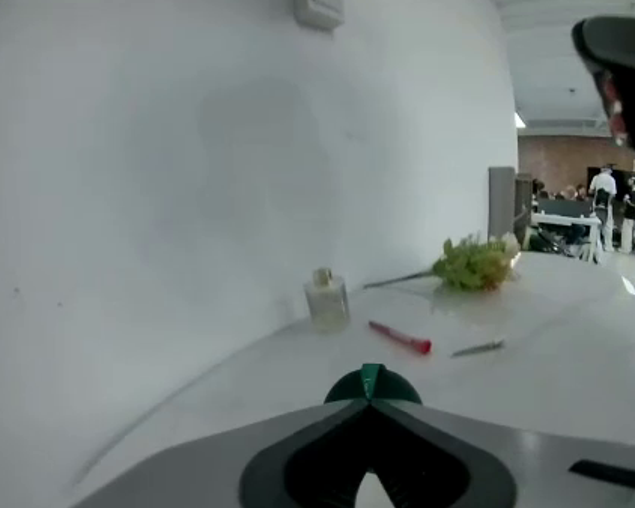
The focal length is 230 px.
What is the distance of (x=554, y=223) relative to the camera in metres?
2.117

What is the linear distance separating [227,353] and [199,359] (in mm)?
48

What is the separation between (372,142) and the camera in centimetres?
48.4

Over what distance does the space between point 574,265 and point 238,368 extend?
0.811 m

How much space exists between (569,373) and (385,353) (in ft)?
0.821

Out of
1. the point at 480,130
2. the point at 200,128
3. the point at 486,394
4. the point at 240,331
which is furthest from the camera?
the point at 480,130

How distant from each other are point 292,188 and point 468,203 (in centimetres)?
78.9

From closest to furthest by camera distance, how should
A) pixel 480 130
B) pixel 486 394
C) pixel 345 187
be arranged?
pixel 486 394 < pixel 345 187 < pixel 480 130

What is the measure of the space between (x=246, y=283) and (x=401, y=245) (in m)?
0.402

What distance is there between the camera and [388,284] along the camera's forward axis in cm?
50.9

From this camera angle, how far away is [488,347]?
238 mm

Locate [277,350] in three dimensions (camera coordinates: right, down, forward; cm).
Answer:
(-7.0, 15.7, 35.7)

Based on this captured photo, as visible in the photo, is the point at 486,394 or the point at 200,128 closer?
the point at 486,394

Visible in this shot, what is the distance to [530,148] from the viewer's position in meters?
3.424

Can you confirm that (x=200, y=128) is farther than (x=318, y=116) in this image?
No

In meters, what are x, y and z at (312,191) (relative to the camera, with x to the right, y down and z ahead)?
(-0.011, -0.114, 0.420)

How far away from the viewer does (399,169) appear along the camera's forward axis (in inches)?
21.45

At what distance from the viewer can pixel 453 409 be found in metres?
0.175

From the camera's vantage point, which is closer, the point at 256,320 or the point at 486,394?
the point at 486,394

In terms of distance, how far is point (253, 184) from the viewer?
361 millimetres

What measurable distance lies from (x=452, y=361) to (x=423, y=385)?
58 mm

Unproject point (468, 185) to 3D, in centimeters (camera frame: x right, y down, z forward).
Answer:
(60.2, -30.5, 80.1)

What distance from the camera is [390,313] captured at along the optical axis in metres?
0.390
